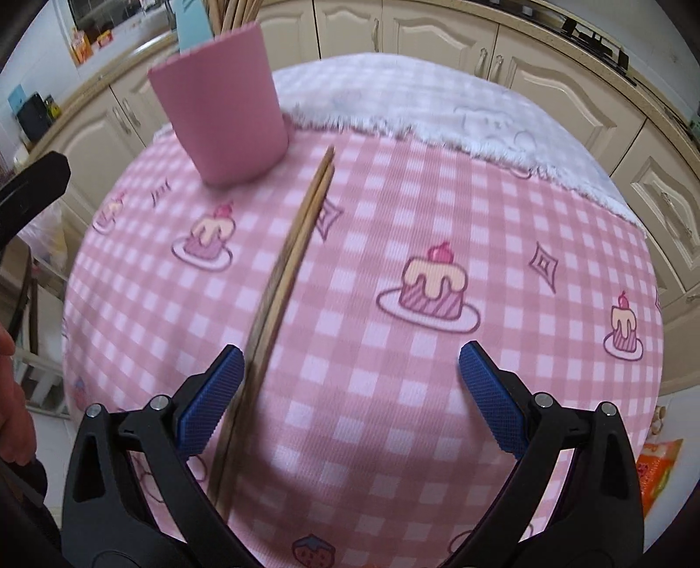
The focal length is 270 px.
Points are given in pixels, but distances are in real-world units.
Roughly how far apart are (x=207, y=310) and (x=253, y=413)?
6.4 cm

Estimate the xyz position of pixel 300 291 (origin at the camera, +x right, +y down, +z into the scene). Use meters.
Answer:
(-0.027, 0.012, 0.141)

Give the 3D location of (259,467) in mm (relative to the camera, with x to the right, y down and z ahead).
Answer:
(-45, 97, 100)

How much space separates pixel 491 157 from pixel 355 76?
0.182m

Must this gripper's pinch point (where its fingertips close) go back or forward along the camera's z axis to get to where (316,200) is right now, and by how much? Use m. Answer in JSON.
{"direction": "forward", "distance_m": 0.036}

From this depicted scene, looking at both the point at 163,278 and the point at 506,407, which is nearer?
the point at 506,407

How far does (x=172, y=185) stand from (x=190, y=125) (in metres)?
0.086

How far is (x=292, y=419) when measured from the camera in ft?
0.366

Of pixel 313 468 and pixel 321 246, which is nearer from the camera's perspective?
pixel 313 468

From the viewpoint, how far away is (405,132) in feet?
0.634

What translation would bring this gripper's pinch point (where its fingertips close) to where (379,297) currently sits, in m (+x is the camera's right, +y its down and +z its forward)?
(0.013, -0.022, 0.008)

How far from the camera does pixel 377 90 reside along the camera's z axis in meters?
0.231

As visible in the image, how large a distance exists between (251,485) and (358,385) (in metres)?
0.079

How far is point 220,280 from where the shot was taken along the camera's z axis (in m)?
0.147

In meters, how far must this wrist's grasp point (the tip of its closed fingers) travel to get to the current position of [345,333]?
0.007

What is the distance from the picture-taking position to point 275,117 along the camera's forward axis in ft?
0.551

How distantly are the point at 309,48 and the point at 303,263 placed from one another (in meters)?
1.237

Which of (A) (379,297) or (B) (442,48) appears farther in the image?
(B) (442,48)

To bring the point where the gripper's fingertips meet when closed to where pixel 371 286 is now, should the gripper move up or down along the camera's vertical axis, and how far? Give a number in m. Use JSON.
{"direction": "up", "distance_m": 0.028}

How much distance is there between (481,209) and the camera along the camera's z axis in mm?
160

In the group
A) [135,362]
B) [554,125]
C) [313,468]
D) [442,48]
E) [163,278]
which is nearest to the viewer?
[313,468]

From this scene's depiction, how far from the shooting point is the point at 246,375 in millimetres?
121

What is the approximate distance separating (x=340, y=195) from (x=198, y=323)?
0.118m

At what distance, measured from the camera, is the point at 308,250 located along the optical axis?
15.2 centimetres

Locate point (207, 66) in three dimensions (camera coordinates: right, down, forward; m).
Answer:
(-0.078, -0.110, 0.099)

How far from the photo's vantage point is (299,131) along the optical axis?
206 millimetres

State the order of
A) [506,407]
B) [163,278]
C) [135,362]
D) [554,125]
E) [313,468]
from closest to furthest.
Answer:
[506,407] < [313,468] < [135,362] < [163,278] < [554,125]
